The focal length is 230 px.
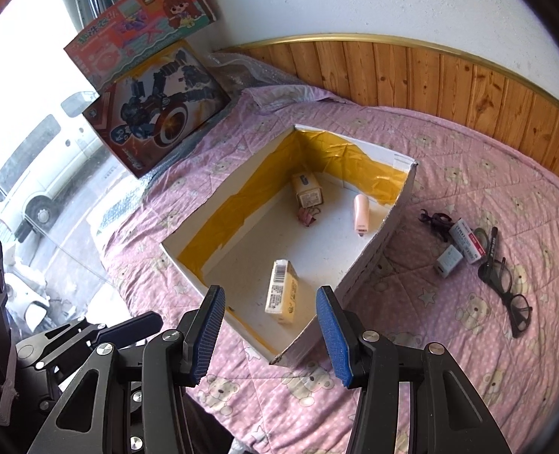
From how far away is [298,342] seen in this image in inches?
7.54

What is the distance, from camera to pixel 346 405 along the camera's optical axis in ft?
0.720

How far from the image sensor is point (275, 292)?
0.284 metres

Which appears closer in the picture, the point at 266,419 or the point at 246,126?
the point at 266,419

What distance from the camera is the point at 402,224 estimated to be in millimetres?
355

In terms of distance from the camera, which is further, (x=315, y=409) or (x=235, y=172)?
(x=235, y=172)

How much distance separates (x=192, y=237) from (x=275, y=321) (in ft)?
0.570

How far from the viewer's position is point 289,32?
54.0cm

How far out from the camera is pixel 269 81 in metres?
0.680

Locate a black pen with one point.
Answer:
(492, 241)

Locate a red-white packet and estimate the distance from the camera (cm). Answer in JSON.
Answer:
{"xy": [468, 239], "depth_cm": 26.4}

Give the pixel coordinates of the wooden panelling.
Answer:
(459, 83)

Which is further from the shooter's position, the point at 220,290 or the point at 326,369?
the point at 326,369

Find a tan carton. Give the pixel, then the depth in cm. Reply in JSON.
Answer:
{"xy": [307, 188], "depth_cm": 38.7}

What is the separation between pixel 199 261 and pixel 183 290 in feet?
0.232

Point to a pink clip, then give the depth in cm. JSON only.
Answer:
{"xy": [307, 217], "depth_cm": 39.9}

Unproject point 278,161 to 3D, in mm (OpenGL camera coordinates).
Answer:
(0, 117, -406)

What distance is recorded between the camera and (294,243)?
15.22 inches

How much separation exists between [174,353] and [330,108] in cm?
71.4

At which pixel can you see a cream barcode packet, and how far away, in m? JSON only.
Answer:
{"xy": [282, 292], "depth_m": 0.283}

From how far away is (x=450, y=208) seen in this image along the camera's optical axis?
34.5 cm

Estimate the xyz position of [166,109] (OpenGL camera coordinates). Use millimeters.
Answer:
(-371, 395, -641)

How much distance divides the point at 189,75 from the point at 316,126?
49.1cm
